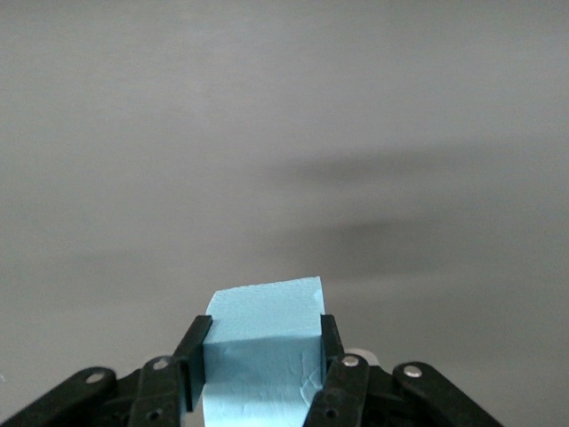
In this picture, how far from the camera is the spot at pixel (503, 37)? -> About 36.5 centimeters.
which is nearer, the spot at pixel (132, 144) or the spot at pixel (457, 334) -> The spot at pixel (132, 144).
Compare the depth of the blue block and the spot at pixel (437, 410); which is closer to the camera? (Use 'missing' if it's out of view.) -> The spot at pixel (437, 410).
